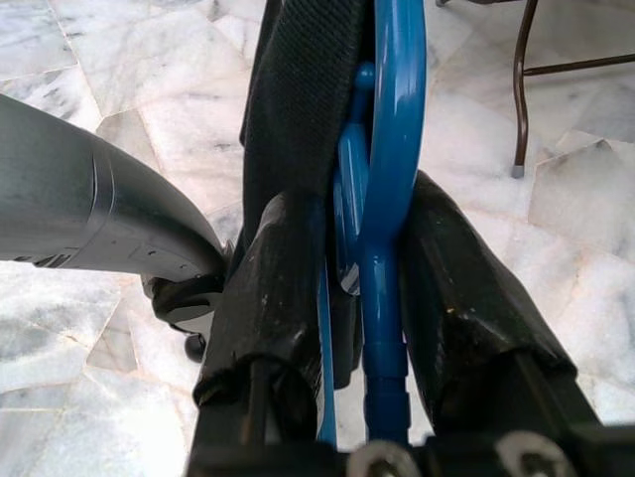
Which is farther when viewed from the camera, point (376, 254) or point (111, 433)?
point (111, 433)

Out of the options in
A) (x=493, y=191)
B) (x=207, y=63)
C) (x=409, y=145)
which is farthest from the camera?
(x=207, y=63)

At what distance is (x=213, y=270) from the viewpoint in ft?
1.211

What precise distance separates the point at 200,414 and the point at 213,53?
118.2 centimetres

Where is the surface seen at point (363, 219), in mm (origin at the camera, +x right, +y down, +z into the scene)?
(8, -3, 72)

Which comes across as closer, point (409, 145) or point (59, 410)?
point (409, 145)

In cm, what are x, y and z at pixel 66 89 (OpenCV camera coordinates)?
(-65.2, -37.7, 103.3)

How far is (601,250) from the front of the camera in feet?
2.640

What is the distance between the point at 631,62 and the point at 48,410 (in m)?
1.542

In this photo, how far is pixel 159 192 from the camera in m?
0.289

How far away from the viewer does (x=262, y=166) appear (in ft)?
0.379

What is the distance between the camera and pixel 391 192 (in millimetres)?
66

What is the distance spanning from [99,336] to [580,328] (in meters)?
0.911

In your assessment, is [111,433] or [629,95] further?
[629,95]

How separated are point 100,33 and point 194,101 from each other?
1.364 ft

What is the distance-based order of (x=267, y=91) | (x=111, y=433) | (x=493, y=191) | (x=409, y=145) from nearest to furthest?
(x=409, y=145)
(x=267, y=91)
(x=111, y=433)
(x=493, y=191)

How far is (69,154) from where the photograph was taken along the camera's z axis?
227 millimetres

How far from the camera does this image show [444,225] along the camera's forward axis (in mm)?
64

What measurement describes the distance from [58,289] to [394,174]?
0.930 meters

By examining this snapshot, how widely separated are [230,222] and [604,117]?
91.7 centimetres

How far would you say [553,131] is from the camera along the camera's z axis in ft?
3.085

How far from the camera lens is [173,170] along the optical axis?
91.3cm

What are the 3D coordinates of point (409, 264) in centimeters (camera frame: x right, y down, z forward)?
(1.5, 0.5, 6.8)
